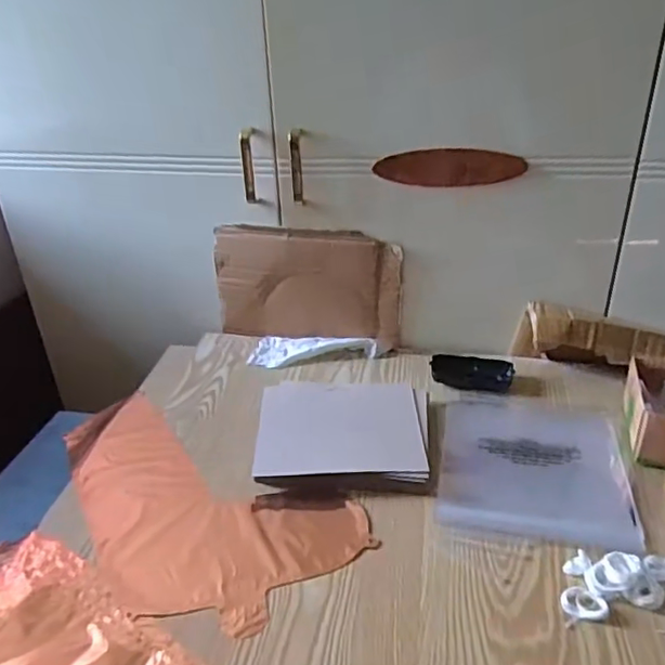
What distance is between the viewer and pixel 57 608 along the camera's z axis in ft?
1.800

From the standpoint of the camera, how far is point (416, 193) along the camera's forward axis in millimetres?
831

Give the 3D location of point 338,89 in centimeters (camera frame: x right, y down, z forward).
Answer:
(0.8, -31.0, 77.6)

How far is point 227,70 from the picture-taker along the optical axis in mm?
1034

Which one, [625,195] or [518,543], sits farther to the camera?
[625,195]

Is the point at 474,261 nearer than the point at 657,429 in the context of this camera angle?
No

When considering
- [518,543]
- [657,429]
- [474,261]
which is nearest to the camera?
[518,543]

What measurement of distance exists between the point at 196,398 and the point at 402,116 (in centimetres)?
46.6

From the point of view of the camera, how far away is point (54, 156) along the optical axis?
1008 millimetres

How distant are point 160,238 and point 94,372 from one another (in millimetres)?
283

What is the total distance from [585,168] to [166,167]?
2.160 ft

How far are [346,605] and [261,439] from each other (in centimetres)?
22.8

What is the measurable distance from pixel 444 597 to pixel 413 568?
40 mm

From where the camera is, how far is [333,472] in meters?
0.689

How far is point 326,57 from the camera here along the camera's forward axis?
0.758m

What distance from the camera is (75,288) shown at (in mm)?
1088

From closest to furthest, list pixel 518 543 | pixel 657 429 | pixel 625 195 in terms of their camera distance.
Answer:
pixel 518 543, pixel 657 429, pixel 625 195

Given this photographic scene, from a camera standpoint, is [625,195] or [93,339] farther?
[93,339]

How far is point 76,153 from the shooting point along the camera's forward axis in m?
1.019

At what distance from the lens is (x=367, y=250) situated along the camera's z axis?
2.853ft

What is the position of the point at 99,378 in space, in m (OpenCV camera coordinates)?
(-0.435, 0.086, 1.133)

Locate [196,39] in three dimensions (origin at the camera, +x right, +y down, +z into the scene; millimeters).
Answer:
(-226, -487, 1011)

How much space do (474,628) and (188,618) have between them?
251 mm
